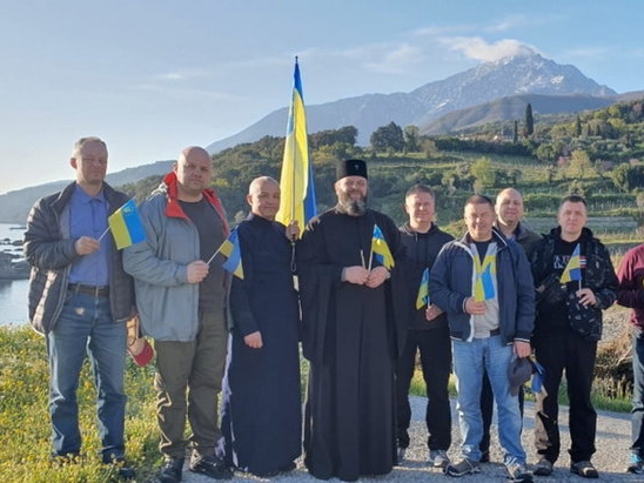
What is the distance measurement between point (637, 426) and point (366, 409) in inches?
88.2

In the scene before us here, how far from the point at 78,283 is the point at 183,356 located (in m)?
0.86

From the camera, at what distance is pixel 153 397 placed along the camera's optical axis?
7320 millimetres

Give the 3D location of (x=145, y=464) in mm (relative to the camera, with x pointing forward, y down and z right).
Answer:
(4892, 1635, -1292)

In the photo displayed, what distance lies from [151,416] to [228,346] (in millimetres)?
1571

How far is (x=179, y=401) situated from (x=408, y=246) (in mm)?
2173

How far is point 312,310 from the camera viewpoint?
4.95m

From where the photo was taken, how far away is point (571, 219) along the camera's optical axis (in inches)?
193

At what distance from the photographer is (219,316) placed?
187 inches

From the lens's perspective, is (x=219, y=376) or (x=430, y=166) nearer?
(x=219, y=376)

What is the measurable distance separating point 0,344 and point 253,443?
640cm

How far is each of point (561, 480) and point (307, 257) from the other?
256 cm

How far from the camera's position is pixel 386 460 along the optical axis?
4.87 m

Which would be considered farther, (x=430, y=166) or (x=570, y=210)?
(x=430, y=166)

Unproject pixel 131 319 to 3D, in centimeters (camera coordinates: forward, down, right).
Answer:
(473, 55, -135)

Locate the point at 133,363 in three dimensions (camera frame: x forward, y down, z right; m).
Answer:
(8.91, 1.63, -2.51)

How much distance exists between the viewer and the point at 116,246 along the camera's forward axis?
451cm

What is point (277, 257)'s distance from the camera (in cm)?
489

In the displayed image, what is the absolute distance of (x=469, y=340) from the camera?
4812 millimetres

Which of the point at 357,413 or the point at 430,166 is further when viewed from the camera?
the point at 430,166

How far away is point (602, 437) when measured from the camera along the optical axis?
6489 millimetres
